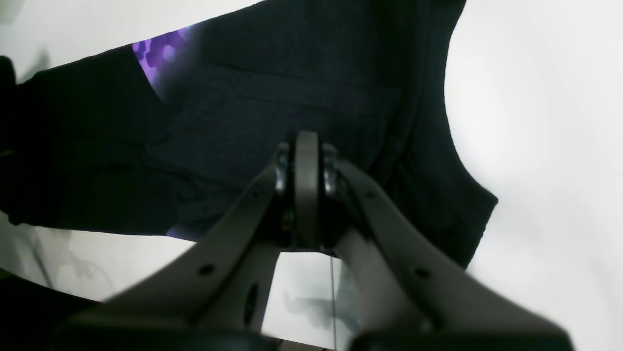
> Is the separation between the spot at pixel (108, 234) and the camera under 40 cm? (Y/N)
Y
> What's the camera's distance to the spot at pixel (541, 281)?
From the lens, the spot at pixel (541, 281) is about 15.3 cm away.
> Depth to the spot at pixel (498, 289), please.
In camera coordinates, the spot at pixel (498, 289) has a depth of 16.1 cm.
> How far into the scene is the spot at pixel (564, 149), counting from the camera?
From the viewpoint of this photo, the spot at pixel (564, 149) is 14.6 cm away.
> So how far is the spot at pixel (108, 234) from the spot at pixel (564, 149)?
Taking depth into account, the spot at pixel (108, 234) and the spot at pixel (564, 149) are 39.5 cm apart.
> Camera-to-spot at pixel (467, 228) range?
The spot at pixel (467, 228) appears at a camera distance of 16.5 cm.
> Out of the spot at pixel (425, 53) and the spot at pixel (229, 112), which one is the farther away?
From the camera's viewpoint, the farther of the spot at pixel (425, 53) and the spot at pixel (229, 112) is the spot at pixel (229, 112).
